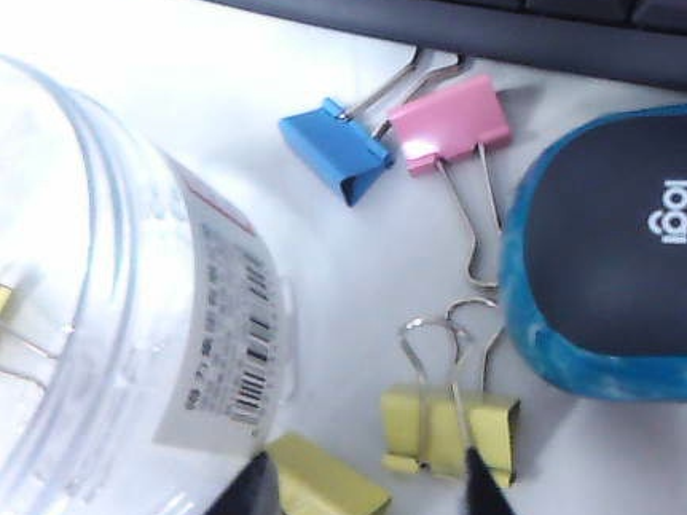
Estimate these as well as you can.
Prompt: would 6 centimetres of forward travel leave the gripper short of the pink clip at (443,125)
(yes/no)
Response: Yes.

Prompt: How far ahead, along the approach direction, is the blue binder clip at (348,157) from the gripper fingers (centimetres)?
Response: Looks like 8.6 centimetres.

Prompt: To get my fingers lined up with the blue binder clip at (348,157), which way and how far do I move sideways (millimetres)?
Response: For the blue binder clip at (348,157): 15 millimetres left.

